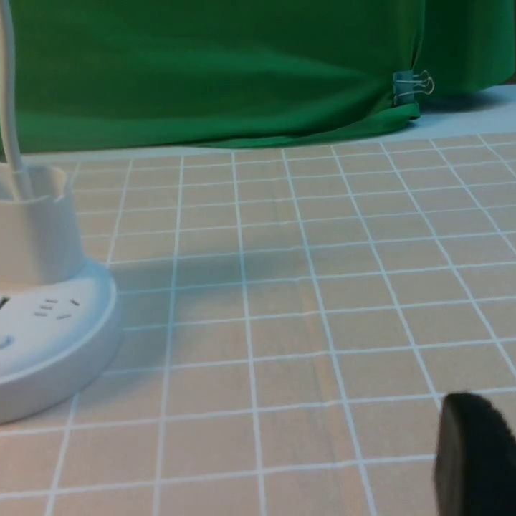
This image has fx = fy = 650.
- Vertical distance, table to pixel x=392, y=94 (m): 0.032
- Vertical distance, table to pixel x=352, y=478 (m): 0.000
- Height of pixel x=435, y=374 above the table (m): 0.000
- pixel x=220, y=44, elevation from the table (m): 0.090
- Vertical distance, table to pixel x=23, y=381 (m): 0.024
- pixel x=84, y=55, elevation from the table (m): 0.088
